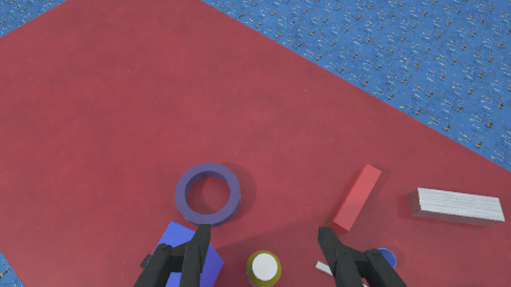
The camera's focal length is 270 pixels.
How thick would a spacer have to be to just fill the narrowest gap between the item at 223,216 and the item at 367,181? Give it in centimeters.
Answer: 15.1 centimeters.
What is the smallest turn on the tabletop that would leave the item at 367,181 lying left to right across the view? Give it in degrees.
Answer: 55°.
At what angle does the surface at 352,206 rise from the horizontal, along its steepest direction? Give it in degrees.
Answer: 0°.
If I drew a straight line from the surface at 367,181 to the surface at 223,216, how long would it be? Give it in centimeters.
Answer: 24.3 centimeters.
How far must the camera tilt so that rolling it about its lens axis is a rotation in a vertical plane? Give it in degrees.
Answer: 60°.
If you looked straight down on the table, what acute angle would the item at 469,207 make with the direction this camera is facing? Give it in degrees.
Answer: 85°.
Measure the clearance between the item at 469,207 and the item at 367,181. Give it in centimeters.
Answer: 5.5 centimeters.
